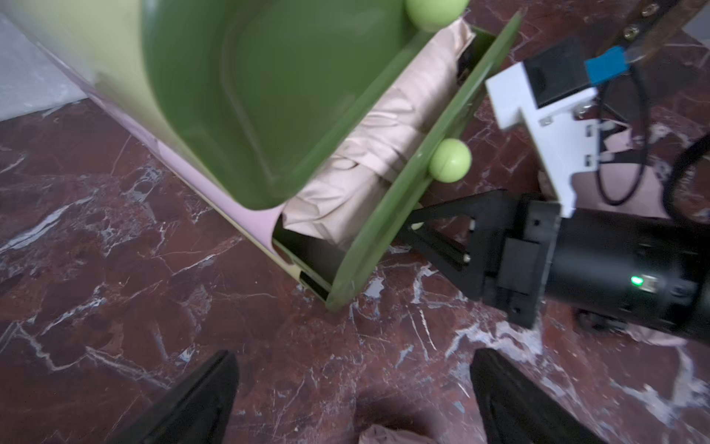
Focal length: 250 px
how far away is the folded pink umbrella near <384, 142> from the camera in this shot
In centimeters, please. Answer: Looks like 12.9 cm.
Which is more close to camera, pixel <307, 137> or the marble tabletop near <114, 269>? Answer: The nearer one is pixel <307, 137>.
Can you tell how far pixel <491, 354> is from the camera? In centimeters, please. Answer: Its depth is about 8.5 cm.
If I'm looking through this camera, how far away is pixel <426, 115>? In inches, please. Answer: 5.9 in, roughly.
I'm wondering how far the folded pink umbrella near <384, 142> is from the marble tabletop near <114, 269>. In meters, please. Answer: About 0.292 m.
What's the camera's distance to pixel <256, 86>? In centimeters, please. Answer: Roughly 6.2 cm from the viewpoint.
